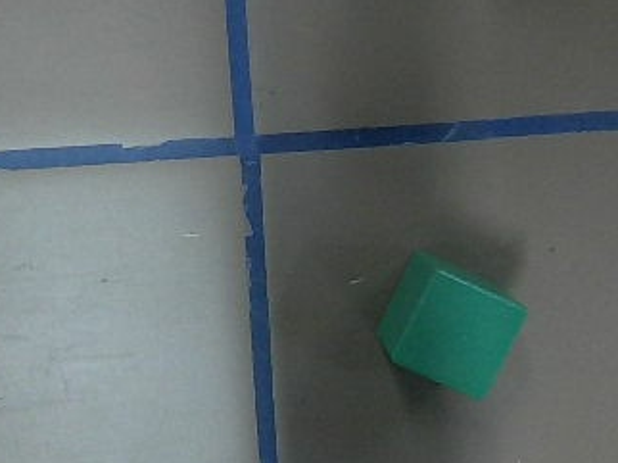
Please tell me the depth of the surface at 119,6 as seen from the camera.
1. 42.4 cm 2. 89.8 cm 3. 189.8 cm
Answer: 1
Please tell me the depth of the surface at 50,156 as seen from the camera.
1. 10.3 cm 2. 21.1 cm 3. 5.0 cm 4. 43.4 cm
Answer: 4
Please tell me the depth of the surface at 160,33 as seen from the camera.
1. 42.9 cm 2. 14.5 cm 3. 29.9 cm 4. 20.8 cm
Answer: 1
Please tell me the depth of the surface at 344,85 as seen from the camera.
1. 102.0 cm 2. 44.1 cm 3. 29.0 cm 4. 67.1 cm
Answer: 2
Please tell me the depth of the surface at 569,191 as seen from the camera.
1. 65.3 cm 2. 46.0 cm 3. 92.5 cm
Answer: 2
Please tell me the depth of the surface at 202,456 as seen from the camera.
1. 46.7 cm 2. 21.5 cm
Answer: 1
